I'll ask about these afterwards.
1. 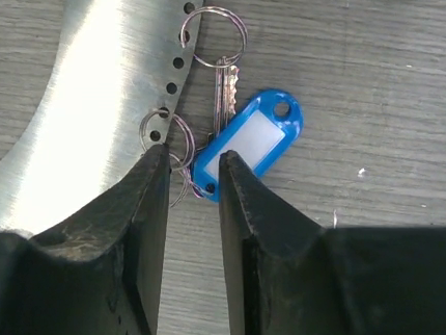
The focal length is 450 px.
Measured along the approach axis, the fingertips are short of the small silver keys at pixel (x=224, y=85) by 2.9 cm.
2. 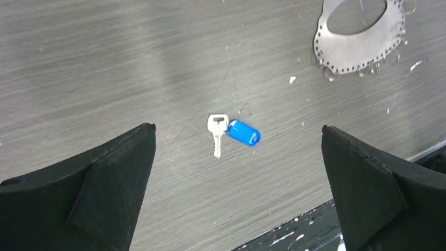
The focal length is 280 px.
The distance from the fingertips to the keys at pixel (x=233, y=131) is 19.0 cm.
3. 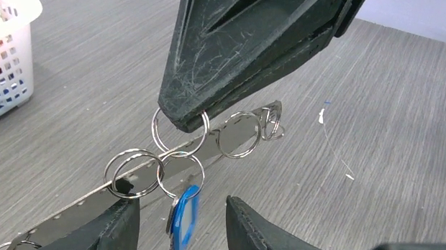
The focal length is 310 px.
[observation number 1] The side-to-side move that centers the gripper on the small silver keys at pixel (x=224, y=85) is 1.2 cm right.
